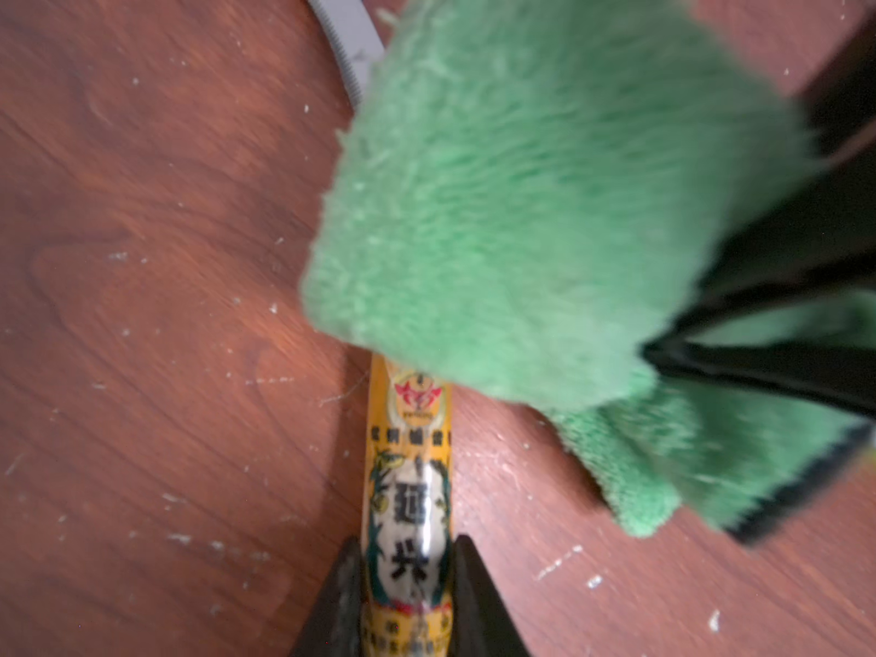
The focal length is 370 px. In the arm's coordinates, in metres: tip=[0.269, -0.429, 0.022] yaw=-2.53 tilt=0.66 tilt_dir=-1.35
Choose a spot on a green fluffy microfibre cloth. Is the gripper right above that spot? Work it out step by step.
Green fluffy microfibre cloth: pixel (506, 216)
Going straight down, the gripper lands at: (409, 548)
Offset right in the image ≈ 0.005 m
Offset up in the image ≈ 0.065 m
Image right, in the arm's axes = (cos(yaw), sin(yaw)) = (cos(-2.53), sin(-2.53)) = (-0.819, -0.574)
Image up, in the arm's axes = (-sin(yaw), cos(yaw)) = (0.574, -0.819)
Move = offset right * image right + offset up * image up = 0.005 * (-0.819, -0.574) + 0.065 * (0.574, -0.819) = (0.033, -0.056) m
Target = tip + move = (0.269, -0.429) + (0.033, -0.056) = (0.302, -0.485) m
Distance to move = sqrt(0.033^2 + (-0.056)^2) = 0.065 m
Lined up (within 0.02 m)? 0.065 >= 0.02, so no
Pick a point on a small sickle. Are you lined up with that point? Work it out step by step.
Small sickle: pixel (406, 484)
Going straight down, the gripper lands at: (409, 548)
Offset right in the image ≈ -0.005 m
Offset up in the image ≈ 0.018 m
Image right, in the arm's axes = (cos(yaw), sin(yaw)) = (cos(-2.53), sin(-2.53)) = (-0.819, -0.574)
Image up, in the arm's axes = (-sin(yaw), cos(yaw)) = (0.574, -0.819)
Move = offset right * image right + offset up * image up = -0.005 * (-0.819, -0.574) + 0.018 * (0.574, -0.819) = (0.014, -0.012) m
Target = tip + move = (0.269, -0.429) + (0.014, -0.012) = (0.283, -0.441) m
Distance to move = sqrt(0.014^2 + (-0.012)^2) = 0.018 m
Lined up (within 0.02 m)? 0.018 < 0.02, so yes
